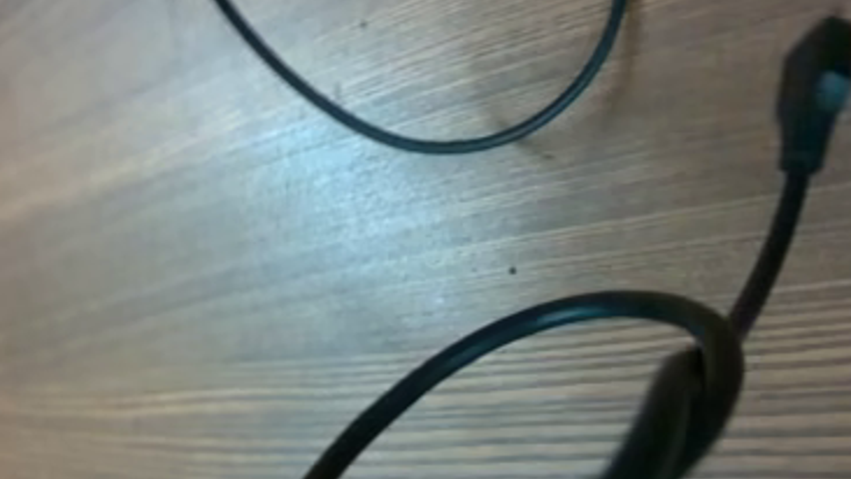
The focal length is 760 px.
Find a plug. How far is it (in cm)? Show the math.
Position in the image: (798, 103)
Edge pixels: (801, 173), (829, 17)
Size in the image = √((829 - 801)² + (173 - 17)²) = 158 px
True size ≈ 5.6 cm
Depth = focal length × true size / size in the image = 760 × 5.6 / 158 = 26.9 cm
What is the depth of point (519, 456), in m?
0.352
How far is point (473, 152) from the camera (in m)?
0.346
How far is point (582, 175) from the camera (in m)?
0.322
